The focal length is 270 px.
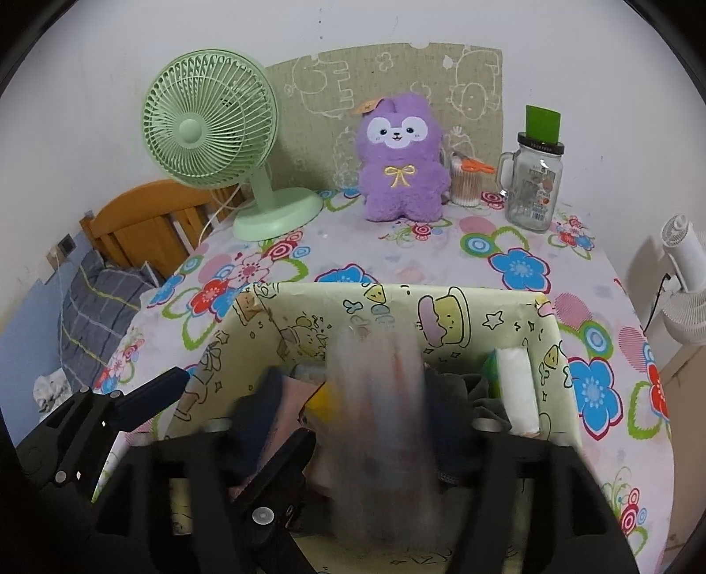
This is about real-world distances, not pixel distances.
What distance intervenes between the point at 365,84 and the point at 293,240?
11.97 inches

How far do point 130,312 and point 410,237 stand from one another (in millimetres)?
841

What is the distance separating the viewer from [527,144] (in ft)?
0.85

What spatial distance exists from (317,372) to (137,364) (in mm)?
259

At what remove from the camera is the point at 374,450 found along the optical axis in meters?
0.10

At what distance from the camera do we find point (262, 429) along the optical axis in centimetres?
8.0

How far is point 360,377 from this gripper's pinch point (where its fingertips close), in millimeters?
14

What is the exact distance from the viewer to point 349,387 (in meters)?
0.12

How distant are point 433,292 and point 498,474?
10.9cm

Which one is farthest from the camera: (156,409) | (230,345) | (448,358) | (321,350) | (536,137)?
(536,137)

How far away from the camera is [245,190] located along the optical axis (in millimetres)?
564

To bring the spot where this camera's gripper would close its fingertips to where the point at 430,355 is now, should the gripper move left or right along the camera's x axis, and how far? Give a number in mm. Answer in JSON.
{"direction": "right", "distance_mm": 52}

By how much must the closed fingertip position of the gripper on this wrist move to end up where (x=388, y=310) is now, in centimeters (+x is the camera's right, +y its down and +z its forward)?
(2.1, -3.2, 3.0)

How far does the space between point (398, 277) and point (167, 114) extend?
0.38 m

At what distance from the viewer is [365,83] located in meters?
0.36

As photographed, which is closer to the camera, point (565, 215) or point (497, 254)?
point (497, 254)

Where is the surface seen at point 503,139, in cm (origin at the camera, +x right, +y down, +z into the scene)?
(27.0, -28.9, 36.3)

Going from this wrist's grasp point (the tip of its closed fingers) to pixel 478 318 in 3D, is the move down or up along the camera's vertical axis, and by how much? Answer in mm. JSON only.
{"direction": "up", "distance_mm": 27}

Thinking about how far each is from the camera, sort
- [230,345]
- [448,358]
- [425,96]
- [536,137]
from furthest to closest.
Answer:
[425,96], [536,137], [448,358], [230,345]

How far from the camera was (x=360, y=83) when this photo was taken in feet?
1.17

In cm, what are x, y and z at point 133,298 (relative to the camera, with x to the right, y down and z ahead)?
(-71.3, -1.3, 68.4)

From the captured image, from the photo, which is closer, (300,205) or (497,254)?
(497,254)

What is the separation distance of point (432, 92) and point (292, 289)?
424mm

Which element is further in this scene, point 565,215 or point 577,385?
point 565,215

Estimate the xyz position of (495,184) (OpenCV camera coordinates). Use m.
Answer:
(0.252, -0.207, 0.395)

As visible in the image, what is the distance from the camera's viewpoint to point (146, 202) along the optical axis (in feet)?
1.95

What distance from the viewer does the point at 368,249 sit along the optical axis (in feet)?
1.16
